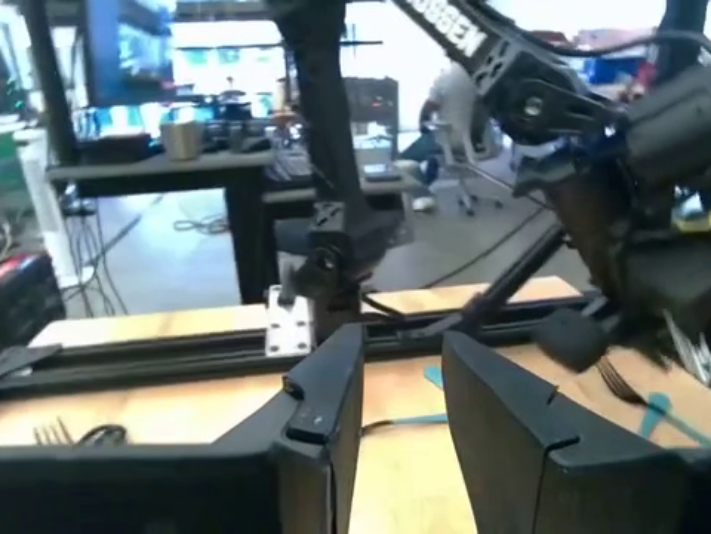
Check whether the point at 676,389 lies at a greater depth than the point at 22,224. no
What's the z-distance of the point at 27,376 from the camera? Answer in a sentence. It's about 0.515 meters away.
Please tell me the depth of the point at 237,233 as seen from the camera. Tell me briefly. Approximately 1.089 meters.
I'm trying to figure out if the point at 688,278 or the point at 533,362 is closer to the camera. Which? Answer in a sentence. The closer one is the point at 688,278.
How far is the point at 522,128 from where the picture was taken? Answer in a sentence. I'd estimate 0.340 meters.
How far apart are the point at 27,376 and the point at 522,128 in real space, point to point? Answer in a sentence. That's roughly 0.545 meters.
